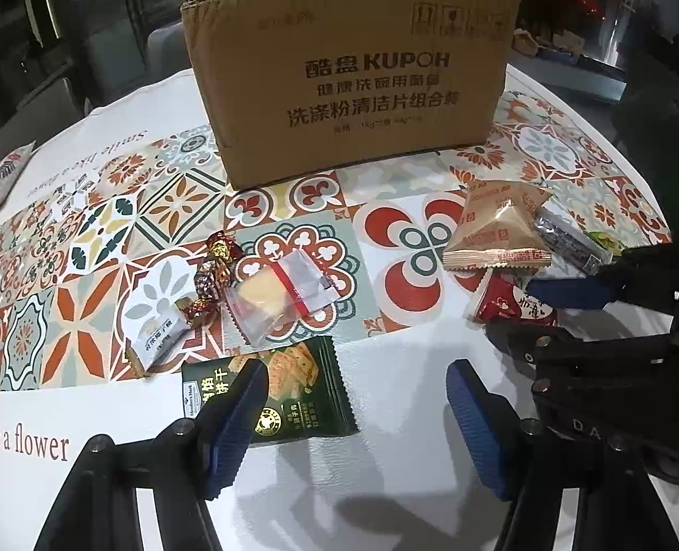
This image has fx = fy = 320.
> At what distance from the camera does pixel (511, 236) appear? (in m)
0.170 meters
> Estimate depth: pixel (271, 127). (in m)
0.201 meters
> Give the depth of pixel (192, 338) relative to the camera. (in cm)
17.9 centimeters
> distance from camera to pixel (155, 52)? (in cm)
46.8 centimeters
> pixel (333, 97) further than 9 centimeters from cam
Yes
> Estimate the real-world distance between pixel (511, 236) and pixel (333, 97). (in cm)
14.8 centimeters
